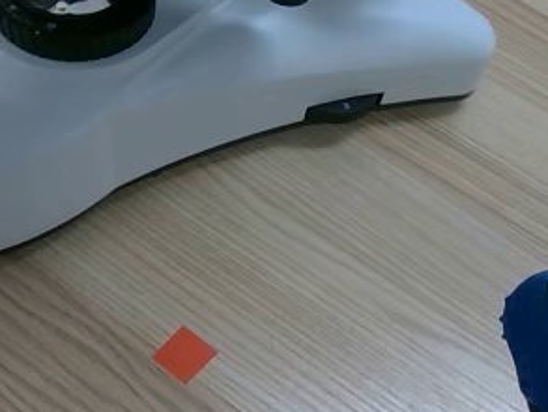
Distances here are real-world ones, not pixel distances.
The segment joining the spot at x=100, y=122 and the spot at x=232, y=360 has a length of 4.3 in.
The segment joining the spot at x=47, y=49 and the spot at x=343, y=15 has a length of 5.3 in.
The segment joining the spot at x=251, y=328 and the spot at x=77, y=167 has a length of 3.8 in.
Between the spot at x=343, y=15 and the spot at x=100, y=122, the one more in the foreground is the spot at x=100, y=122.
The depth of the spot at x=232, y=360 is 11.8 in.
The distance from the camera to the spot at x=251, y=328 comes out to 12.1 in.
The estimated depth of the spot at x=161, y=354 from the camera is 11.6 in.
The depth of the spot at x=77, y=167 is 11.4 in.
